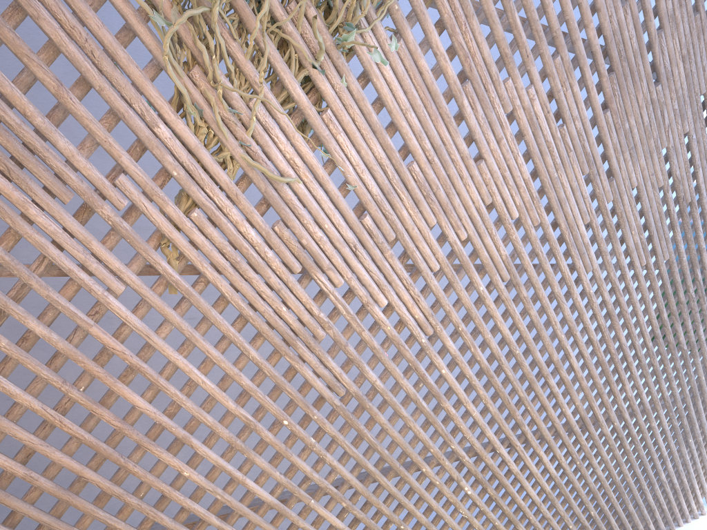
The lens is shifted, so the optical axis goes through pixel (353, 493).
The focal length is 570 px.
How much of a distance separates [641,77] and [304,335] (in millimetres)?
1795

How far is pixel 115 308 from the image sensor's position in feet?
4.67

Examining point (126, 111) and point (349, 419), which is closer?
point (126, 111)

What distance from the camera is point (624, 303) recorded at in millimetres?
2678

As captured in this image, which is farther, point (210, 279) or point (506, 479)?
point (506, 479)

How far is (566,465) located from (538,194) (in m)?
1.26

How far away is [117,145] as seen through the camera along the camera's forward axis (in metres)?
1.31

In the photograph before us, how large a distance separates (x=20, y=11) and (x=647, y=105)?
2281mm

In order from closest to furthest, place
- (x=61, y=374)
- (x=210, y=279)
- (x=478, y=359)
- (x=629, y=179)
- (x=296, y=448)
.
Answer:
(x=210, y=279), (x=478, y=359), (x=629, y=179), (x=61, y=374), (x=296, y=448)

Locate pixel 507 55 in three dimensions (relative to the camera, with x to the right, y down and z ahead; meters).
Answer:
(0.50, -1.42, 1.85)

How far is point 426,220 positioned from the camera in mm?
1890

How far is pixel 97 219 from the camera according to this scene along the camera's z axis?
2.56 meters

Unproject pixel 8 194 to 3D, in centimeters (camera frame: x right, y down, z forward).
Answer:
(-75, -65, 123)

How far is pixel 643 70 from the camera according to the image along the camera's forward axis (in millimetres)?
2223

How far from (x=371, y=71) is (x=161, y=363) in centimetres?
176

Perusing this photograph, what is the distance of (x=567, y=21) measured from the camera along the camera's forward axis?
6.40 ft

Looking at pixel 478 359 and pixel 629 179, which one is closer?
pixel 478 359

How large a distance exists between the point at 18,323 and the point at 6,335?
0.08 m

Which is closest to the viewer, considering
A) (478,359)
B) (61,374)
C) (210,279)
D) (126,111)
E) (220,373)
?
(126,111)

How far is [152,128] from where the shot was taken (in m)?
1.34

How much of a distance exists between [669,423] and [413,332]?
2278 mm

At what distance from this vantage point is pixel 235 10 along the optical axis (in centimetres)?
137

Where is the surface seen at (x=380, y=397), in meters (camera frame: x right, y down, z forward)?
(0.18, -0.61, 3.65)
